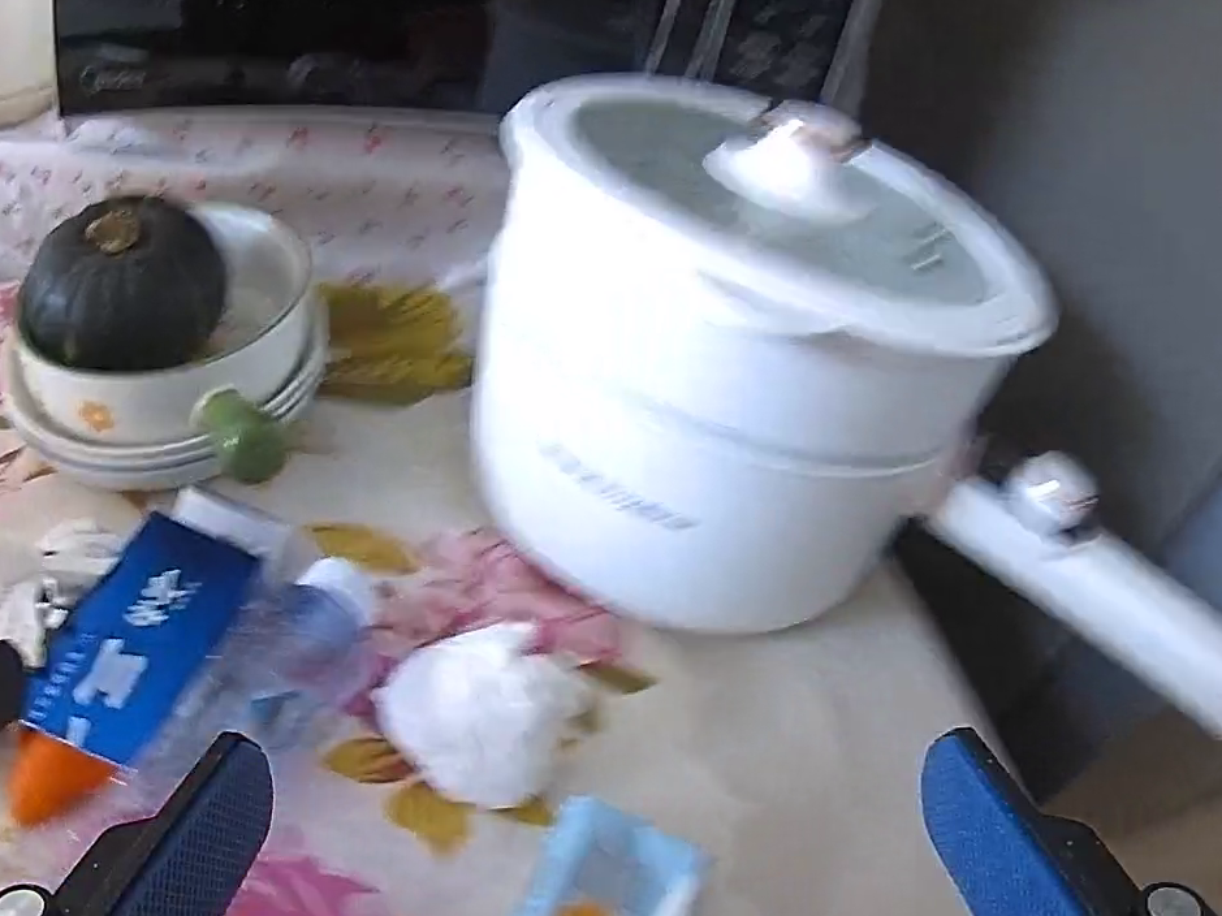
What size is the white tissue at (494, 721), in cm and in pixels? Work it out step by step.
True span ≈ 6.5 cm
Edge pixels: (428, 645), (547, 782)
Span in pixels = √((547 - 428)² + (782 - 645)²) = 181 px
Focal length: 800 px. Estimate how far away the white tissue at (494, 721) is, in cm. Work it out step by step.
Depth = focal length × true span / span in pixels = 800 × 6.5 / 181 = 28.7 cm
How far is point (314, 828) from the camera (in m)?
0.259
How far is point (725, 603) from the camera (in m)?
0.334
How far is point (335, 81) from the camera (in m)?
0.379
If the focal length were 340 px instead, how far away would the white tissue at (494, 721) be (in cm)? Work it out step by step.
Depth = focal length × true span / span in pixels = 340 × 6.5 / 181 = 12.2 cm
